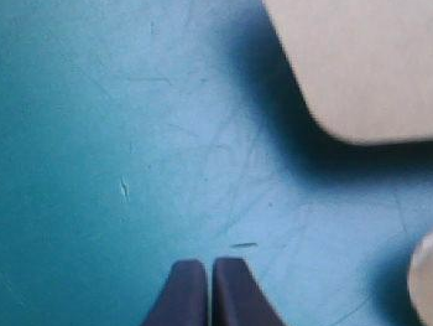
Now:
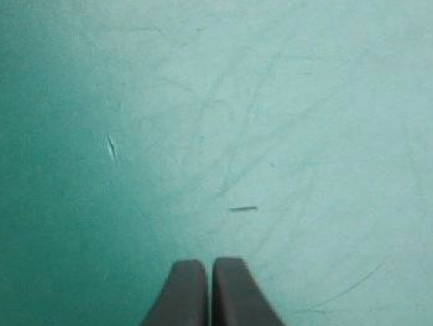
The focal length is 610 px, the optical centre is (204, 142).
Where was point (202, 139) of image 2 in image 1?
[206, 180]
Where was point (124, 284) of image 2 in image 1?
[134, 315]
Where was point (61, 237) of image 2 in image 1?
[77, 271]
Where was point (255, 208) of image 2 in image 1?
[255, 245]
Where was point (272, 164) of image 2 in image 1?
[270, 204]
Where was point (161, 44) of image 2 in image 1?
[169, 93]
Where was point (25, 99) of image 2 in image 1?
[45, 144]
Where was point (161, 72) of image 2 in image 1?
[169, 119]
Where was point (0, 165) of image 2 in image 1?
[22, 204]
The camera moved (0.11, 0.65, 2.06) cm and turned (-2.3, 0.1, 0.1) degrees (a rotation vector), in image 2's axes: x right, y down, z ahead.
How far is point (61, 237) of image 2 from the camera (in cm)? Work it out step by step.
Match in image 1: (77, 271)
Lens distortion: small
Corrected for the turn = (77, 271) rotated by (2.3, -0.1, -0.1) degrees = (77, 246)
Shift in x = 77 - 61 = 16 px
Pixels from centre = 77 - 204 = -127 px
Depth = (focal length * move right - pixels from centre * move ahead) / shift = (610 * 0.11 - (-127) * 2.06) / 16 = (67.1 - (-261.62)) / 16 = 328.72 / 16 = 20.5 cm
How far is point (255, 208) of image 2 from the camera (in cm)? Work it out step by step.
Match in image 1: (255, 245)
Lens distortion: small
Corrected for the turn = (255, 245) rotated by (2.3, -0.1, -0.1) degrees = (254, 220)
Shift in y = 220 - 208 = 12 px
Pixels from centre = 220 - 142 = 78 px
Depth = (focal length * move down - pixels from centre * move ahead) / shift = (610 * 0.65 - 78 * 2.06) / 12 = (396.5 - 160.68) / 12 = 235.82 / 12 = 19.7 cm
